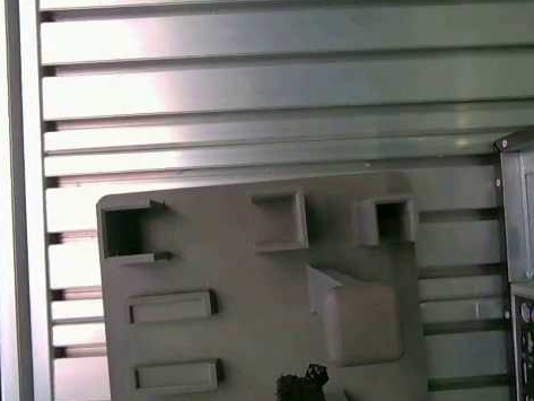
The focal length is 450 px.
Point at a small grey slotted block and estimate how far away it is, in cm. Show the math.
Pixel: (361, 312)
Opposite edges: (323, 316), (400, 308)
Size in the image = √((400 − 323)² + (316 − 308)²) = 77 px
Physical size ≈ 2.9 cm
Distance from the camera = focal length × physical size / size in the image = 450 × 2.9 / 77 = 16.9 cm
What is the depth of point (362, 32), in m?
0.320
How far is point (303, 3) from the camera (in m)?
0.320
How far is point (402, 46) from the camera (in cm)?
32.1
